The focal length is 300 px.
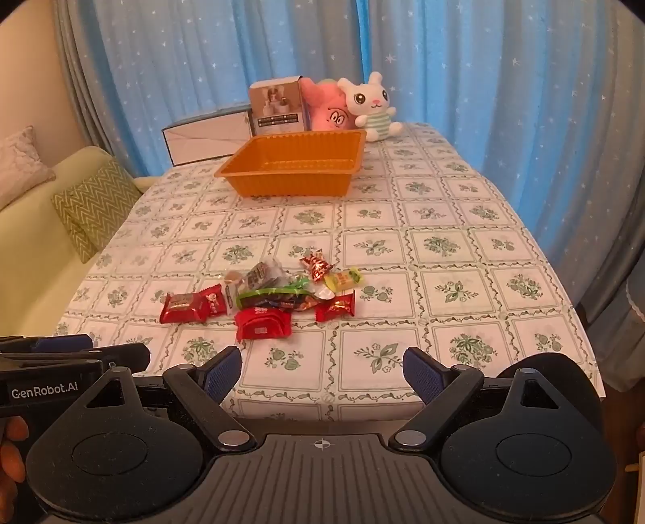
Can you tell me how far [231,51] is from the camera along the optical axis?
0.84 m

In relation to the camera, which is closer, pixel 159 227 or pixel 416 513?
pixel 416 513

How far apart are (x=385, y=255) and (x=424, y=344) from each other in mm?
149

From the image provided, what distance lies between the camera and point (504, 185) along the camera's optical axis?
2.951 ft

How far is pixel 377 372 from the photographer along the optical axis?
0.29 m

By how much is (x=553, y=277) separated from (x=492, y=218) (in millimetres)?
154

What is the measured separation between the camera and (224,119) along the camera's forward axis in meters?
0.70

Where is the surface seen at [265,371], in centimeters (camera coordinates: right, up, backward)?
(-5.9, -9.6, -30.2)

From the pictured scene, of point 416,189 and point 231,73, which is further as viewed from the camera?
point 231,73

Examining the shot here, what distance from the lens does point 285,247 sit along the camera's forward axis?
1.470 feet

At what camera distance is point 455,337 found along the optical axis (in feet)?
0.99

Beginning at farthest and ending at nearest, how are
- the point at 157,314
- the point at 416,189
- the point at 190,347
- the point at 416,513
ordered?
the point at 416,189 > the point at 157,314 > the point at 190,347 > the point at 416,513

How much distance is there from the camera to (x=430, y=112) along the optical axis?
0.85 metres

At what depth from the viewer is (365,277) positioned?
0.38m

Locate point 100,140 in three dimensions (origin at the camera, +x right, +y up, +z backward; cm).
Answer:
(-125.0, 78.0, -122.9)

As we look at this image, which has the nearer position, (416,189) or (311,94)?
(416,189)

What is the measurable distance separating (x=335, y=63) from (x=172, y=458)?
3.280 ft

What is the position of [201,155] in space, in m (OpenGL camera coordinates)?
(-0.347, 0.354, -0.768)

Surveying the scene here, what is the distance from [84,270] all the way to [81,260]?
3.70 inches

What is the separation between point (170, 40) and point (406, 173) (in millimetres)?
1123

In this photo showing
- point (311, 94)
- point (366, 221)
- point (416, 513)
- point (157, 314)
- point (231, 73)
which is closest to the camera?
point (416, 513)

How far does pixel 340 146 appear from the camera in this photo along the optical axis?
2.047ft

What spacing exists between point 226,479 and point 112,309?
18.47 inches
